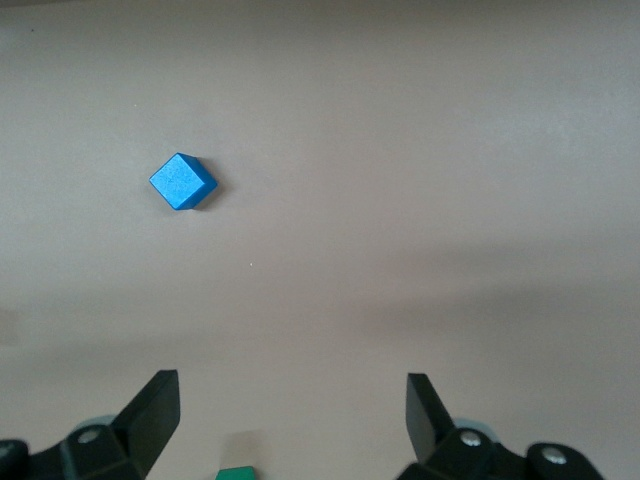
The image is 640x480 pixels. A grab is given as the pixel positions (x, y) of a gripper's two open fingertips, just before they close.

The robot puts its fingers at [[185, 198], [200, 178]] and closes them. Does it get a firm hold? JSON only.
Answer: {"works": false, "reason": "too_narrow"}

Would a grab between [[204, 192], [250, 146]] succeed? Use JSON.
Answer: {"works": false, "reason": "finger_hits_object"}

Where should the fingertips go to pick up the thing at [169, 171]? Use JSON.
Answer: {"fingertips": [[165, 207], [210, 161]]}

